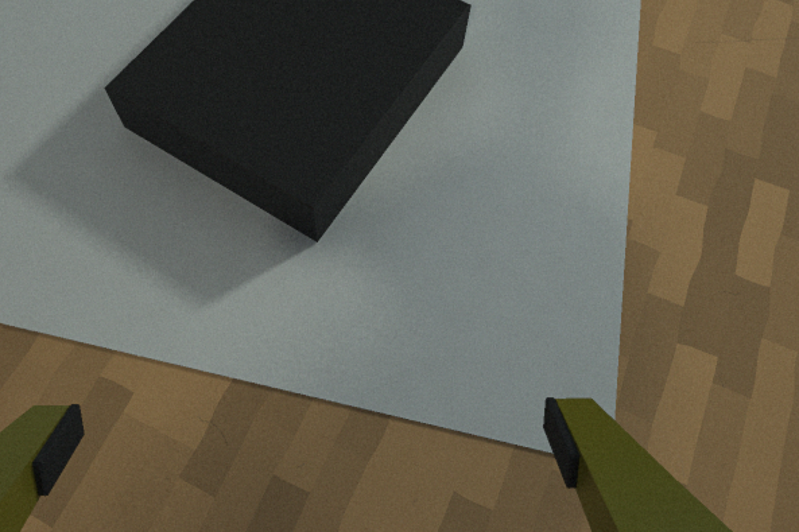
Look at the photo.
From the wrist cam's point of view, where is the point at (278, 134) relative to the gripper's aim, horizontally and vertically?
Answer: 1in to the left, 0in up
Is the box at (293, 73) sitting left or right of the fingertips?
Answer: left
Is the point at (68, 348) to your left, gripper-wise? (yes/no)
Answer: yes
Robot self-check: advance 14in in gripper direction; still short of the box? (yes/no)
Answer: no
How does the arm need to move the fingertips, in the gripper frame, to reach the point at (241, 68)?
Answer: 2in to the left, 1in up, 9in forward
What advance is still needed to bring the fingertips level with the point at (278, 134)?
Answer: 8in
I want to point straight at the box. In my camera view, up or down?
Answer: up
